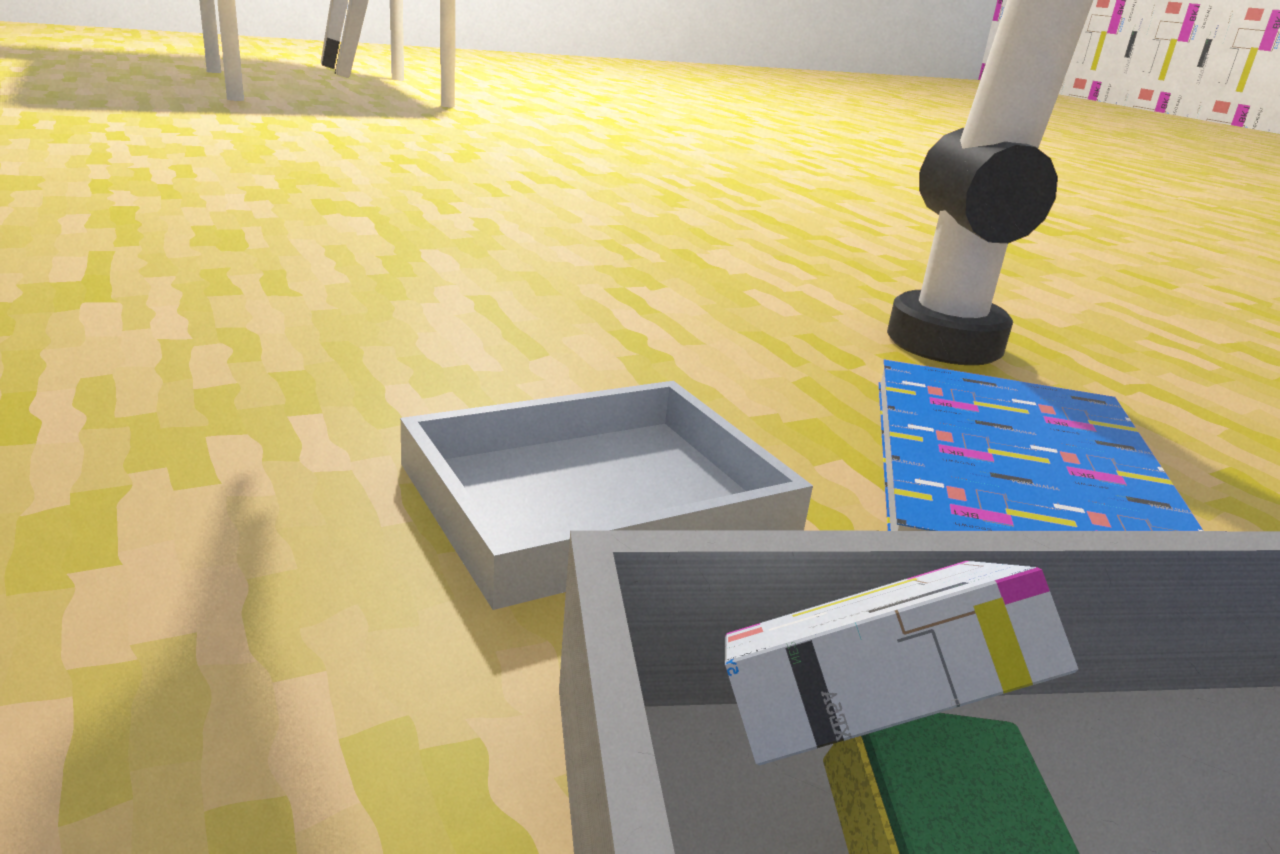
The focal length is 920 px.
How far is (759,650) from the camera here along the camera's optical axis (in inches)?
9.54

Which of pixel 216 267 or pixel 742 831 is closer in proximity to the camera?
pixel 742 831

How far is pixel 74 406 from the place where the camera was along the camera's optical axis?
0.538 m

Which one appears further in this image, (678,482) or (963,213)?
(963,213)

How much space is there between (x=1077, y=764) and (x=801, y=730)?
0.576 ft

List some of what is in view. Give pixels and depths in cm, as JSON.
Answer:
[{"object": "tray", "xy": [588, 479], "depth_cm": 51.2}]

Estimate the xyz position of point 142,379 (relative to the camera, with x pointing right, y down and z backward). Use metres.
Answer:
(-0.314, -0.030, -0.579)

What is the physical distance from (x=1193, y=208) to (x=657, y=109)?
1075 millimetres

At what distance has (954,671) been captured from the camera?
0.774 feet

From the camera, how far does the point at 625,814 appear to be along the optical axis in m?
0.221

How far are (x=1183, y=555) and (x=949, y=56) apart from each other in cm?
403.2

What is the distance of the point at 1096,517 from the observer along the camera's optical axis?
1.619 feet

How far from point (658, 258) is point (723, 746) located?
0.670 meters

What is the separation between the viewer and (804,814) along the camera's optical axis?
31.6 cm

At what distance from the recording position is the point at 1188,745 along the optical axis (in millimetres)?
365

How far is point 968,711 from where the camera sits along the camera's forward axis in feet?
1.217

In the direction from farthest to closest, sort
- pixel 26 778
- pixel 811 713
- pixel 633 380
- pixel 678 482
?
pixel 633 380 > pixel 678 482 > pixel 26 778 > pixel 811 713

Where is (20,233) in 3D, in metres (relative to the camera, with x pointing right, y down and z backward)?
(-0.554, -0.173, -0.820)
